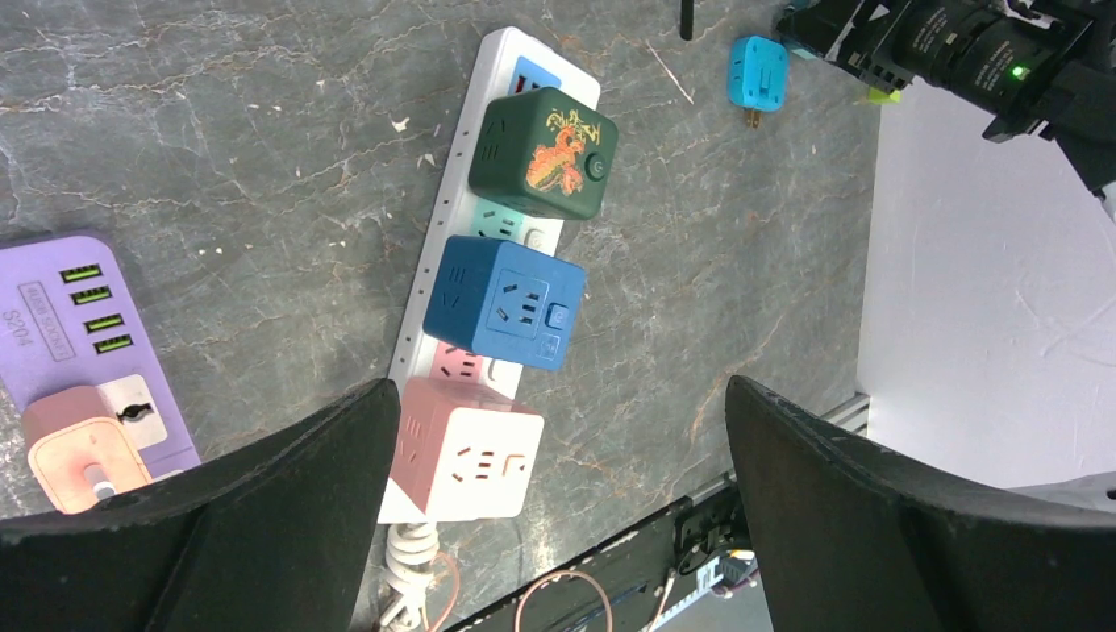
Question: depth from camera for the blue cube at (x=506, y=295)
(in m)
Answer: About 0.286 m.

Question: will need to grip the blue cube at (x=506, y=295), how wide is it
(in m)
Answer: About 0.080 m.

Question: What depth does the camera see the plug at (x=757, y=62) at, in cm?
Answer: About 48.7 cm.

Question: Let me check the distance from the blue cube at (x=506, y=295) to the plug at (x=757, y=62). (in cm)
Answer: About 34.9 cm.

